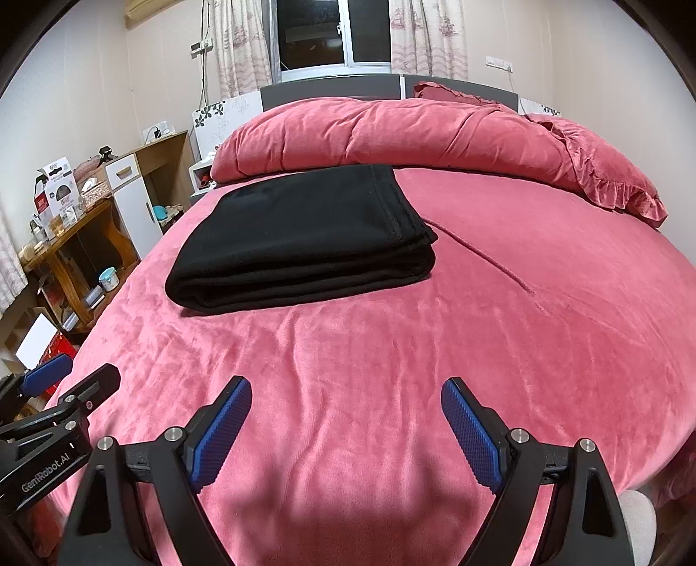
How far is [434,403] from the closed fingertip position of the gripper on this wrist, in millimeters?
102

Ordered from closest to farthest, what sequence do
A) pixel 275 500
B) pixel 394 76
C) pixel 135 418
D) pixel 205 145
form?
pixel 275 500
pixel 135 418
pixel 394 76
pixel 205 145

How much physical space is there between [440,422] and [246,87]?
2075mm

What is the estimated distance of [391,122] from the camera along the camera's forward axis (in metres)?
0.567

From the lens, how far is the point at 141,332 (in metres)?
0.269

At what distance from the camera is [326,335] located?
251 millimetres

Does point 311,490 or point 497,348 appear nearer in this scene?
point 311,490

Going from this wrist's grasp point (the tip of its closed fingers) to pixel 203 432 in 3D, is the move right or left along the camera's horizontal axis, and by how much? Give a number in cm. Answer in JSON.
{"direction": "left", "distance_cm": 4.7}

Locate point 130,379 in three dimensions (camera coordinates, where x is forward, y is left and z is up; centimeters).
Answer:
(21.6, 23.6, -8.4)

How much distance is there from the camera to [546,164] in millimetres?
528

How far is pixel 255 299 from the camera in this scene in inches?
10.90

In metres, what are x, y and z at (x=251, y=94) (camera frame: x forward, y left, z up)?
(1.325, 0.636, 1.418)

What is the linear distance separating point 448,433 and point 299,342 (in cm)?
15.5

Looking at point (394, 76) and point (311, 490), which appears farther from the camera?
point (394, 76)

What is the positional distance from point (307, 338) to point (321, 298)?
5.1cm

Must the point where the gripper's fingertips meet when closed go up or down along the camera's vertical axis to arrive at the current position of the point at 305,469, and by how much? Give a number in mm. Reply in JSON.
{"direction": "down", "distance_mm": 81}

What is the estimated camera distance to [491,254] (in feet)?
1.033

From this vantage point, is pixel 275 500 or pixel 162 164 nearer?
pixel 275 500

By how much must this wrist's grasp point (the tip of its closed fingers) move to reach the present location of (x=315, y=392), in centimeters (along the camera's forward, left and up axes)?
(8.0, 2.5, -3.6)

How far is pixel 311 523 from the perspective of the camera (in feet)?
0.430

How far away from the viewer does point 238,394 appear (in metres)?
0.097

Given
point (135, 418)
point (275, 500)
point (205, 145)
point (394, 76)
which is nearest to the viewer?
point (275, 500)

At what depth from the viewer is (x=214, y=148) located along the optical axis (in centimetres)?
153.3

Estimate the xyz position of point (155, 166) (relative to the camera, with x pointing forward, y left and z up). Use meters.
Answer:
(1.449, 1.434, 1.040)

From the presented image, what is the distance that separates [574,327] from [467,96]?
6.122 ft

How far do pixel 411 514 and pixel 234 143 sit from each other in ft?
2.733

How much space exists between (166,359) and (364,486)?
23.1 cm
